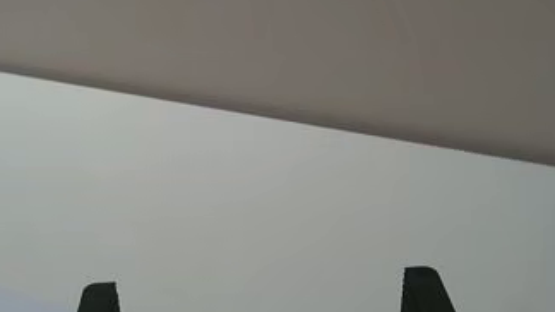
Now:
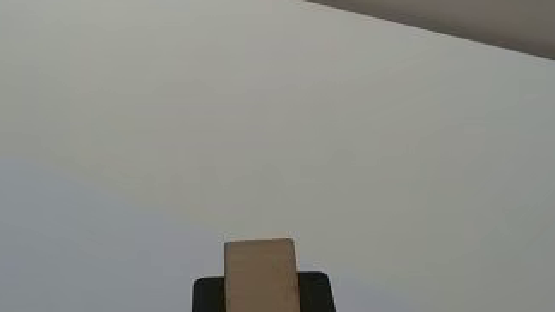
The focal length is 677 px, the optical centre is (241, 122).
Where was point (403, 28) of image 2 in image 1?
[213, 113]
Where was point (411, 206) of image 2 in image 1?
[195, 261]
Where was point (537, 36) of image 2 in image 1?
[320, 112]
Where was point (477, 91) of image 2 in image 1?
[265, 162]
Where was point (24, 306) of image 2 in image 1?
out of view
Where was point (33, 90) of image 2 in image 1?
out of view
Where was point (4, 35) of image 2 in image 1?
out of view
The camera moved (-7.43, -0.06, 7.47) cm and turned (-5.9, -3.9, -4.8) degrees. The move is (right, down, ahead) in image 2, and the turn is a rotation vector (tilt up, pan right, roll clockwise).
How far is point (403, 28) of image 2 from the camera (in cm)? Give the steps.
Match in image 1: (213, 113)
Lens distortion: small
Corrected for the turn = (213, 113) rotated by (5.9, 3.9, 4.8) degrees = (263, 43)
Disparity in x = 263 - 403 = -140 px
Pixels from centre = 263 - 241 = 22 px
Depth = (focal length · move right - pixels from centre · move ahead) / disparity = (677 · (-7.43) - 22 · 7.47) / (-140) = (-5030.11 - 164.34) / (-140) = -5194.45 / (-140) = 37.1 cm
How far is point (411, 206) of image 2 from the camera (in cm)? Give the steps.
Match in image 1: (195, 261)
Lens distortion: small
Corrected for the turn = (195, 261) rotated by (5.9, 3.9, 4.8) degrees = (233, 187)
Disparity in x = 233 - 411 = -178 px
Pixels from centre = 233 - 241 = -8 px
Depth = (focal length · move right - pixels from centre · move ahead) / disparity = (677 · (-7.43) - (-8) · 7.47) / (-178) = (-5030.11 - (-59.76)) / (-178) = -4970.35 / (-178) = 27.9 cm
